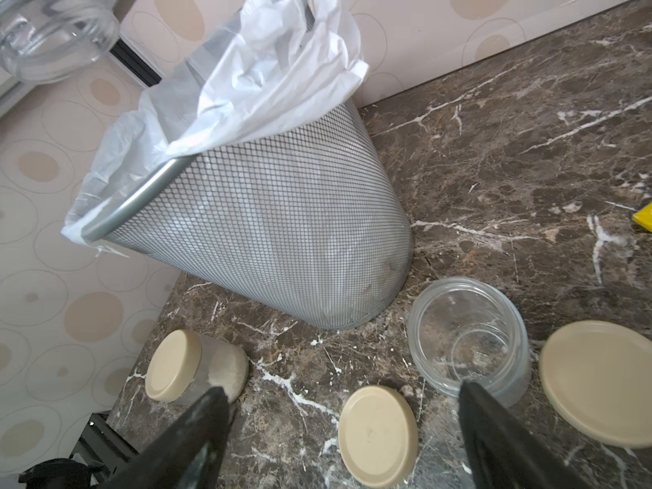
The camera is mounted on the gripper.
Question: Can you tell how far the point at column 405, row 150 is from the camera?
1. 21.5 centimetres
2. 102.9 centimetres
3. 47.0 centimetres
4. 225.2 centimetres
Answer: 3.

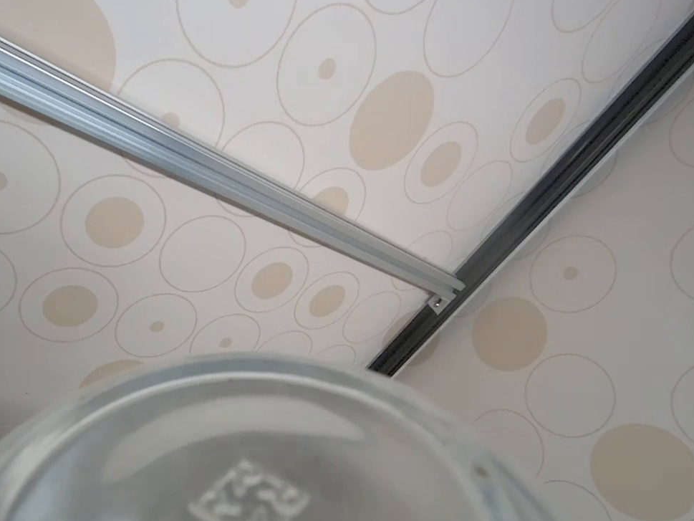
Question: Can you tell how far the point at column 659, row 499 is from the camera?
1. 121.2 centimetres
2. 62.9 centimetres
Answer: 2.

